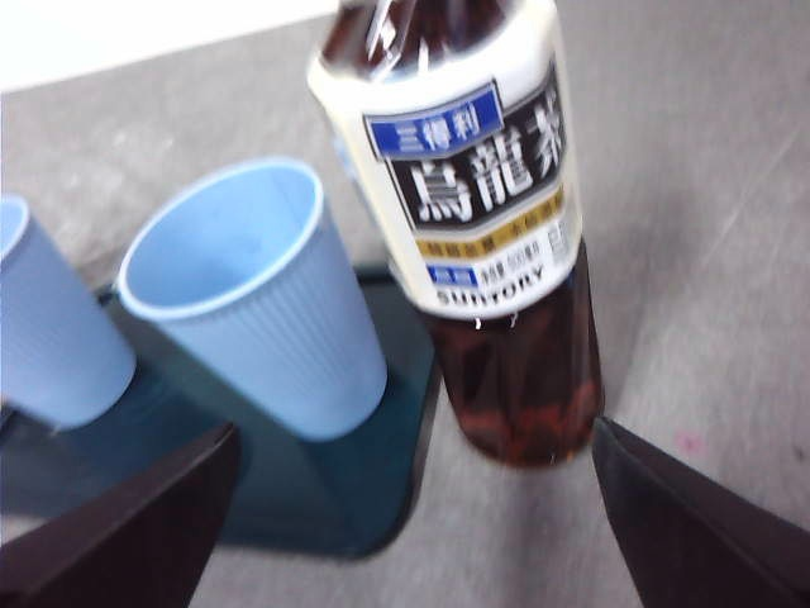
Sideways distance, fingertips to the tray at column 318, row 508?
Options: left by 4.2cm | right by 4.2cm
left by 4.2cm
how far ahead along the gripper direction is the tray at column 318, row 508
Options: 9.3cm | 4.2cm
9.3cm
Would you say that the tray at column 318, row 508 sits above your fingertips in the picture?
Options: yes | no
no
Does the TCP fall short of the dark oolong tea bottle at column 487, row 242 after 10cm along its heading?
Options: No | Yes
No
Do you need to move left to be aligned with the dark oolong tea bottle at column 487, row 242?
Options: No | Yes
No
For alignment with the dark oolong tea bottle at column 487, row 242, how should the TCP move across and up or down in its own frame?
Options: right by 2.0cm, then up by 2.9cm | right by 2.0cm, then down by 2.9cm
right by 2.0cm, then up by 2.9cm
